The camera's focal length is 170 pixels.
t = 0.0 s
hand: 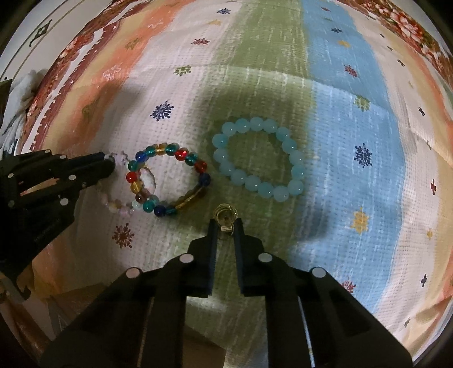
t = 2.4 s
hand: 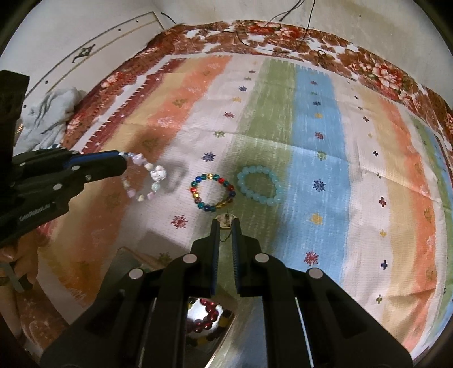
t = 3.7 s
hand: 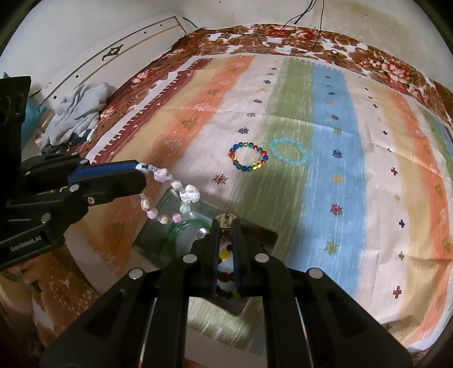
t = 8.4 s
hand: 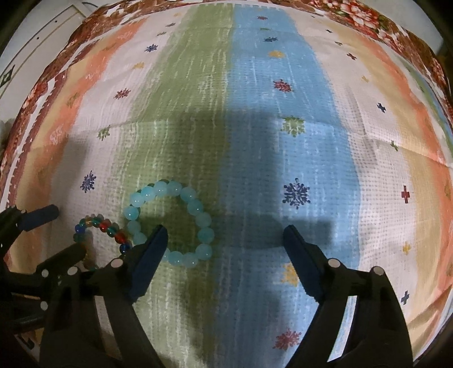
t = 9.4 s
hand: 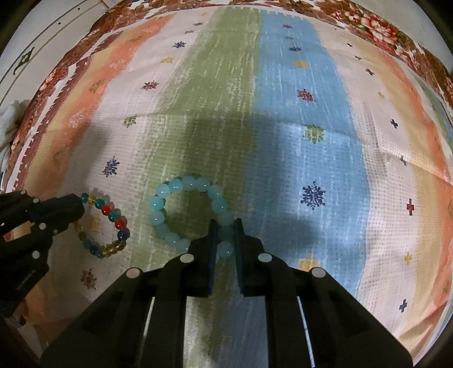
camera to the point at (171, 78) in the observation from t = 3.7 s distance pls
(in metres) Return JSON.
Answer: {"answer_m": 0.553}
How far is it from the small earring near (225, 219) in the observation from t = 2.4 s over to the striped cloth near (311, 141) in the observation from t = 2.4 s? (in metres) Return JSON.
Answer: {"answer_m": 0.251}
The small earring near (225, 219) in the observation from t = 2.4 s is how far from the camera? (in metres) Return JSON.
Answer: {"answer_m": 0.135}
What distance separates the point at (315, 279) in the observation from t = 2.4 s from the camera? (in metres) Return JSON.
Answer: {"answer_m": 0.061}
